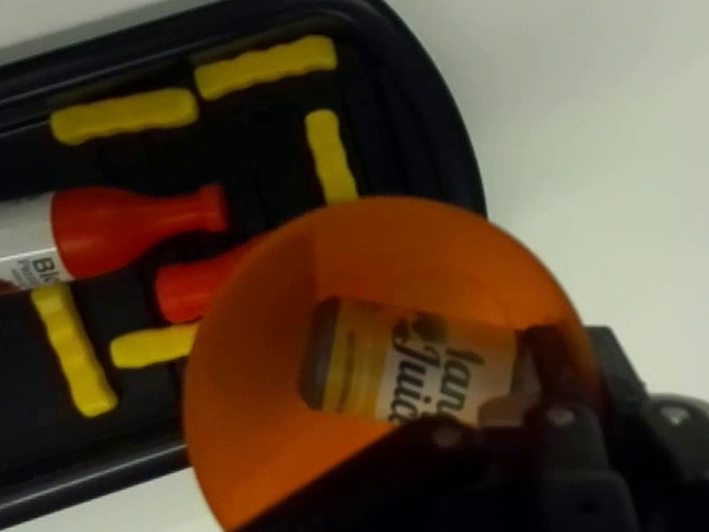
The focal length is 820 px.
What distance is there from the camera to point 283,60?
0.989 feet

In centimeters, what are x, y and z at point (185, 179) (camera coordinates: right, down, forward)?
(-6.4, -3.3, 31.6)

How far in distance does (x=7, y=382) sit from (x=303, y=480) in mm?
190

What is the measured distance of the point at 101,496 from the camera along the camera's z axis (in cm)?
32.2

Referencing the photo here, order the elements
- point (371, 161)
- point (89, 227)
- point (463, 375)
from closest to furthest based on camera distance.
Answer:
1. point (463, 375)
2. point (89, 227)
3. point (371, 161)

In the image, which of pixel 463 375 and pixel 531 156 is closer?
pixel 463 375

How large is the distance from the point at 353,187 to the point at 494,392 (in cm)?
16.0

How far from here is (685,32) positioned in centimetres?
31.6

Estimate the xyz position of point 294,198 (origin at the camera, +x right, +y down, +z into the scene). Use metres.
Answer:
(-0.023, -0.026, 0.315)

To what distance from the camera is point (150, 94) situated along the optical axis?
0.31 metres

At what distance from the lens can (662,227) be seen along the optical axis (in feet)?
1.04

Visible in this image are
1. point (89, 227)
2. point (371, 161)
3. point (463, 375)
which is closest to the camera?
point (463, 375)

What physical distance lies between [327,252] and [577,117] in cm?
18.0

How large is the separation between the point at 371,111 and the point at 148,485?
0.17 metres

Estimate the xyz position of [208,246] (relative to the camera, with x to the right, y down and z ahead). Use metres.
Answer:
(-0.055, -0.007, 0.315)

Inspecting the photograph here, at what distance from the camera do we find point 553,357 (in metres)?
0.15

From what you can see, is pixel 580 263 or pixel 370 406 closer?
pixel 370 406

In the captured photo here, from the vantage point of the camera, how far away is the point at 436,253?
0.17 metres

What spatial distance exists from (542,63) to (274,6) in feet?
0.35

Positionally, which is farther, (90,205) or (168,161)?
(168,161)

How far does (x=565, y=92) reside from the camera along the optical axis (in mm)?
317

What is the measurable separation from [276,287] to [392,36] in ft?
0.48

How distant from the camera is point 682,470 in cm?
10.9
